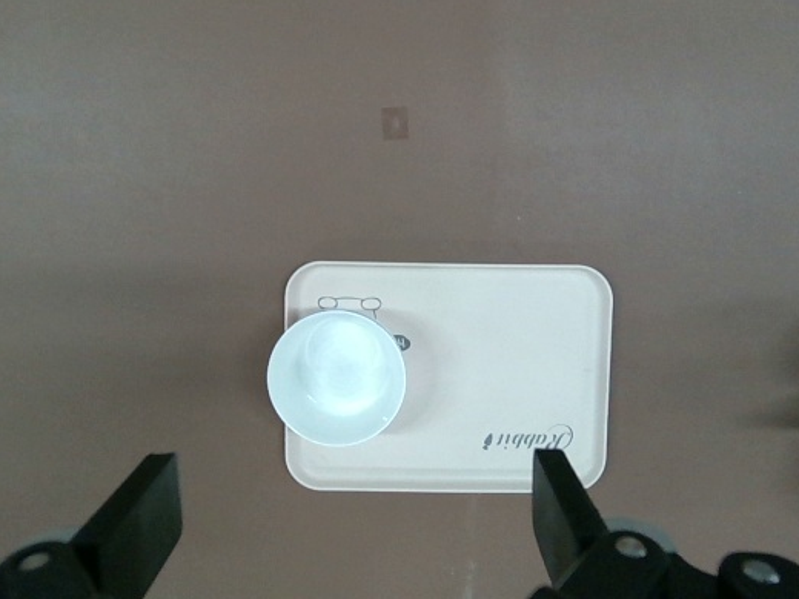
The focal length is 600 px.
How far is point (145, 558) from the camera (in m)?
0.128
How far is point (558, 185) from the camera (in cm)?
55.6
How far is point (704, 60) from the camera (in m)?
0.548
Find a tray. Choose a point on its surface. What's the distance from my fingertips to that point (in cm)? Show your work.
Where the fingertips would meet: pixel (359, 462), depth ≈ 16.4 cm
Tray: pixel (506, 344), depth ≈ 56.4 cm
Ahead = object depth - fingertip depth = 56.4 - 16.4 = 40.0 cm
Right of the fingertips ≈ 11.4 cm
Down from the fingertips ≈ 4.0 cm
Total distance = sqrt(ahead^2 + right^2 + down^2) = sqrt(40.0^2 + 11.4^2 + 4.0^2) = 41.8 cm
